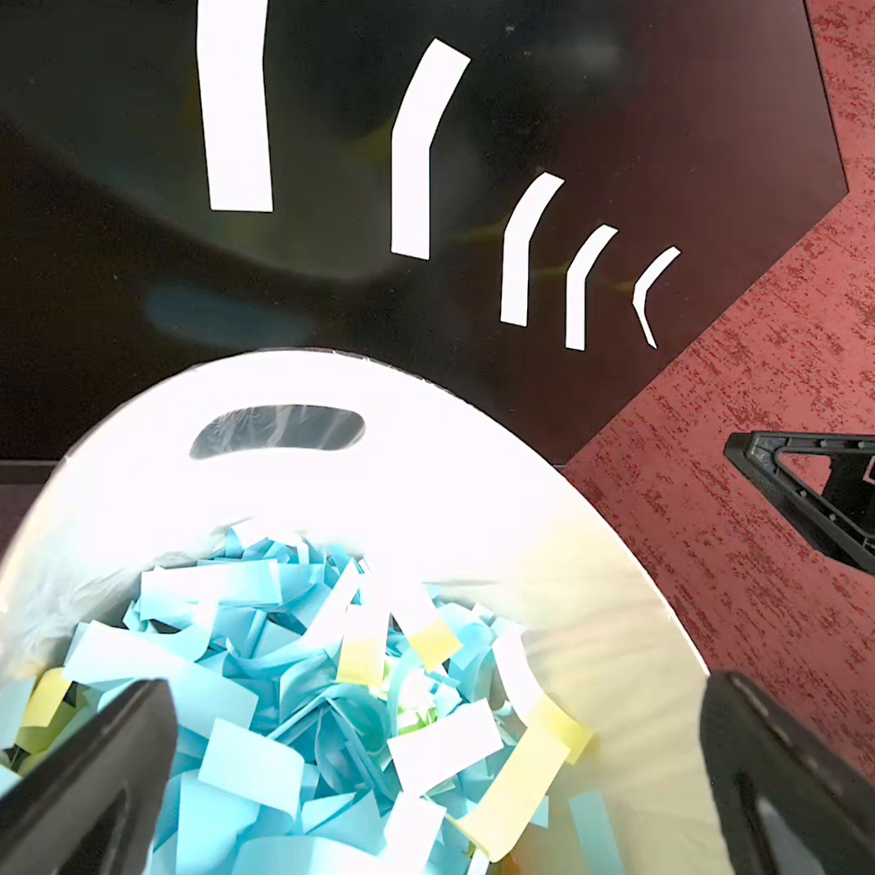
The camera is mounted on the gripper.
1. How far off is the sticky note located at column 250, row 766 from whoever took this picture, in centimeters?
18.3
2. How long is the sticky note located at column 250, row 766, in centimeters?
3.3
